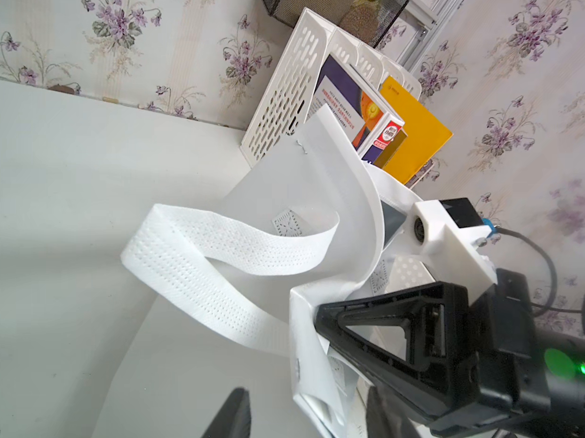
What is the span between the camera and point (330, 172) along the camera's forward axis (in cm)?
20.9

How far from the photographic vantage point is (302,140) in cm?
22.0

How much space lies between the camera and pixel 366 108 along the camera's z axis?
0.47 m

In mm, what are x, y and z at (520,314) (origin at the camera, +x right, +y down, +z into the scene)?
(109, 42, 144)

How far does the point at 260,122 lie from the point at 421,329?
0.53m

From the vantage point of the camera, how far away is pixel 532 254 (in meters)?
0.68

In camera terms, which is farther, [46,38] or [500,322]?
[46,38]

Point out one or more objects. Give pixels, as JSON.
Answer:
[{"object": "bag", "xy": [306, 188]}]

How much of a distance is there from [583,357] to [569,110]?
0.71 metres

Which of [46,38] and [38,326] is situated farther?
[46,38]

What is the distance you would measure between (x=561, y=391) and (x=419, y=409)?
0.06m

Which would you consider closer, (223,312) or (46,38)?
(223,312)

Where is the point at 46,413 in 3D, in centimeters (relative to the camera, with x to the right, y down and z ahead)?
(-19.8, 14.9, 26.9)

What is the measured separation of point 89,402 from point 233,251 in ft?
0.77

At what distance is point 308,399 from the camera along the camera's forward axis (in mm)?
151

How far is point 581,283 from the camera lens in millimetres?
618

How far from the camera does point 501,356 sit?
0.448 ft

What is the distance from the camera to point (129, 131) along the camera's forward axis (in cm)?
54.4
